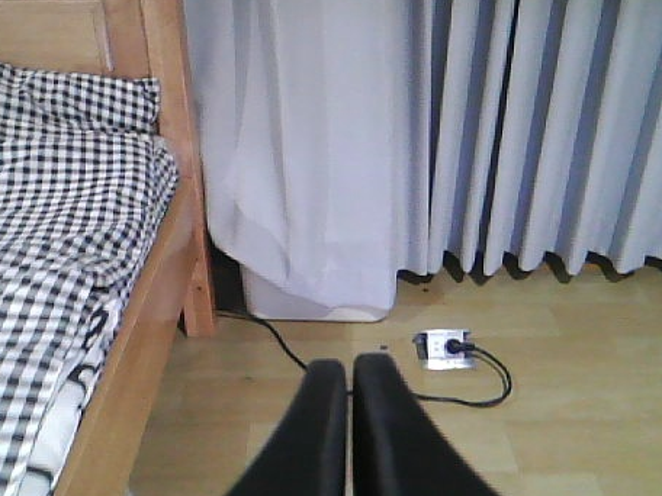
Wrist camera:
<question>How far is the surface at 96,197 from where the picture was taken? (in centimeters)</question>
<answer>about 107.6 centimeters</answer>
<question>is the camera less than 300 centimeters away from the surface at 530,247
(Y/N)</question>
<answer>Y</answer>
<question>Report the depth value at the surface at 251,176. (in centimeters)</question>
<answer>about 146.8 centimeters</answer>
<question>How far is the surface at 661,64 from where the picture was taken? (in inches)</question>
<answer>about 60.9 inches</answer>
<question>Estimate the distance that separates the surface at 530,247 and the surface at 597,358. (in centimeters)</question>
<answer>about 31.9 centimeters</answer>
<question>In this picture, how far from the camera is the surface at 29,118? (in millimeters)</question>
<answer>about 1220 millimeters</answer>
